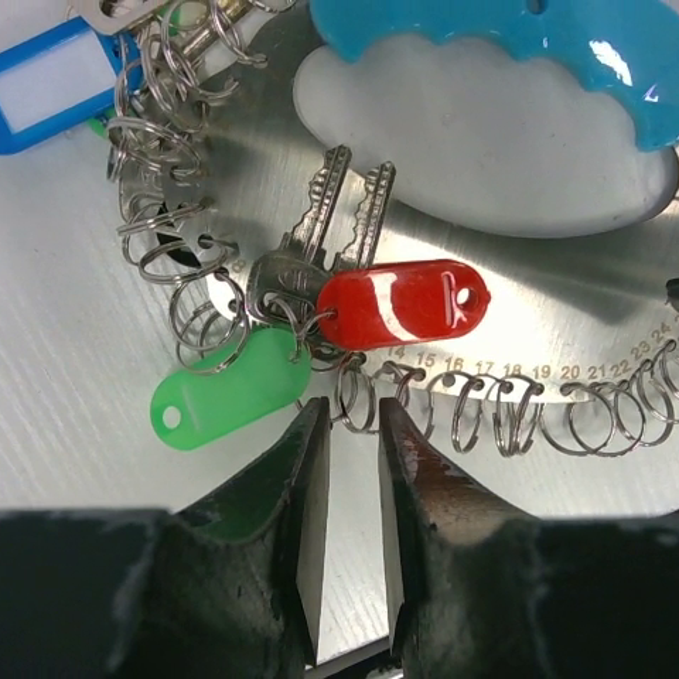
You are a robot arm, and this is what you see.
**Question:** After a horizontal flip of the image, would the red-tagged key near (410, 303) sit on the left side of the green tag near (197, 409)?
**Answer:** yes

**Question:** When the wrist drifts left in the image from above the red-tagged key near (410, 303), is it going away from or toward the green tag near (197, 409)?
**Answer:** toward

